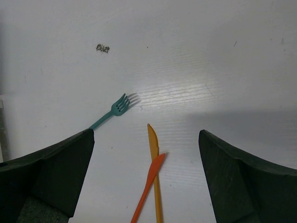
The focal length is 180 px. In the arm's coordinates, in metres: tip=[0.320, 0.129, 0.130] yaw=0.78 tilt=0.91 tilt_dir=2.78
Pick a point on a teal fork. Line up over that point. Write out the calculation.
Teal fork: pixel (113, 111)
Spot straight below the gripper: (189, 119)
Gap right in the image ≈ -0.127 m
Gap up in the image ≈ 0.006 m
Image right, in the arm's axes = (cos(yaw), sin(yaw)) = (cos(0.78), sin(0.78)) = (0.711, 0.703)
Image up, in the arm's axes = (-sin(yaw), cos(yaw)) = (-0.703, 0.711)
Move = gap right * image right + gap up * image up = -0.127 * (0.711, 0.703) + 0.006 * (-0.703, 0.711) = (-0.095, -0.085) m
Goal = tip + move = (0.320, 0.129) + (-0.095, -0.085) = (0.225, 0.044) m
Distance to move = sqrt((-0.095)^2 + (-0.085)^2) = 0.127 m
Lined up to begin with (within 0.02 m)? 0.127 >= 0.02, so no
